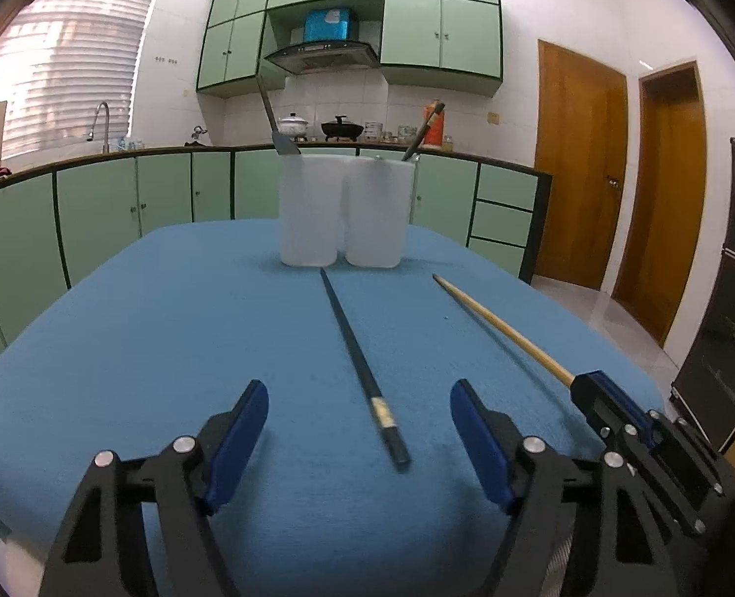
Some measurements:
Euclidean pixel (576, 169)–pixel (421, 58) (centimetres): 146
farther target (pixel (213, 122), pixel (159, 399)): pixel (213, 122)
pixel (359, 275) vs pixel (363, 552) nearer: pixel (363, 552)
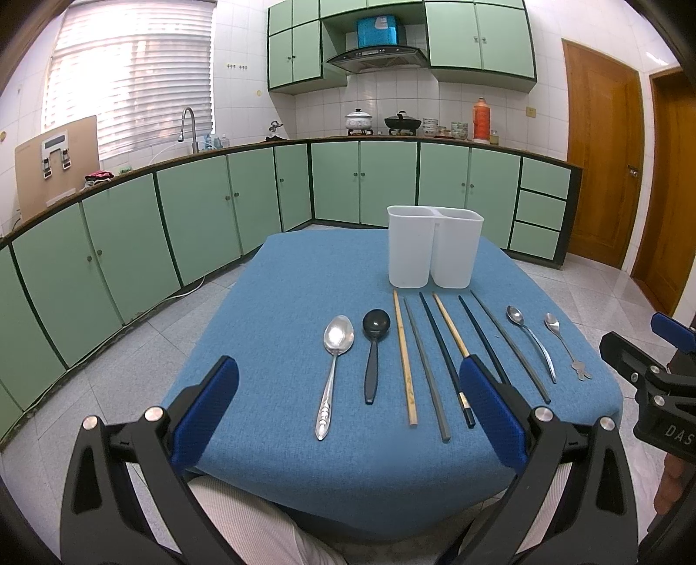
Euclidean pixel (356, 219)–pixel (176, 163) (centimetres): 147
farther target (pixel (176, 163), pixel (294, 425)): pixel (176, 163)
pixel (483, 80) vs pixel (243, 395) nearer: pixel (243, 395)
